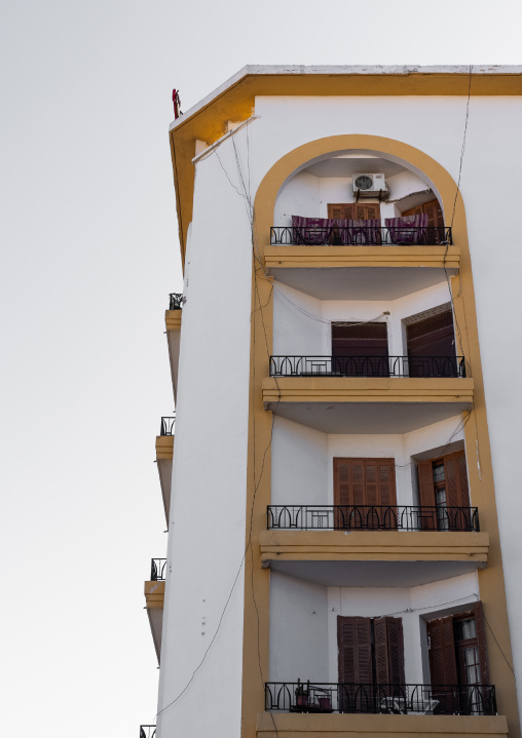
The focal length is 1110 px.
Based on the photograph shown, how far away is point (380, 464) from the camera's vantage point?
23.7 metres

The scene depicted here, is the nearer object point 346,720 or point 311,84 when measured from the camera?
point 346,720

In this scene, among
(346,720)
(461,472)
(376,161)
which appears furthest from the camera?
(376,161)

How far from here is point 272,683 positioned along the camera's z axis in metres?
20.2

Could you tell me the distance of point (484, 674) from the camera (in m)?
20.2

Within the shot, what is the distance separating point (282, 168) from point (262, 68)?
267 centimetres

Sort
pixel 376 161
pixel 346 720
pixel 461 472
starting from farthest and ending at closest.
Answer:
pixel 376 161 → pixel 461 472 → pixel 346 720

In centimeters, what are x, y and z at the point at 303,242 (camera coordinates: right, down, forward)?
(98, -289, 2538)

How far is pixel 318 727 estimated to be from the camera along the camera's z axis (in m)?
19.4

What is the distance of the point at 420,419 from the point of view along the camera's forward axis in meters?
23.4

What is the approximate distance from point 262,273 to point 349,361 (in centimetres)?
279

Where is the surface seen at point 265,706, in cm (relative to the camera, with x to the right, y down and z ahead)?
(8, 607, 1992)

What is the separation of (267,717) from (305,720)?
67 centimetres

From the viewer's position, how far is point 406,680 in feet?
70.3

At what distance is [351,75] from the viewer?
26578 millimetres

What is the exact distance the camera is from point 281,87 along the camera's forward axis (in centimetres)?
2698

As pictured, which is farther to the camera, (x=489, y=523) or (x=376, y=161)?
(x=376, y=161)

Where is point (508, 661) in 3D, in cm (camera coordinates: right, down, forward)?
(445, 527, 1997)

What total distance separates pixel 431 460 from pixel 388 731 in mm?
6260

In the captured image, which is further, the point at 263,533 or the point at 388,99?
the point at 388,99

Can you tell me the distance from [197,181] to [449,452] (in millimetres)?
9171

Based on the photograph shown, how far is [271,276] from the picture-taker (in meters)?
24.7

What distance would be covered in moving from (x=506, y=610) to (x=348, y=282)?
8259mm
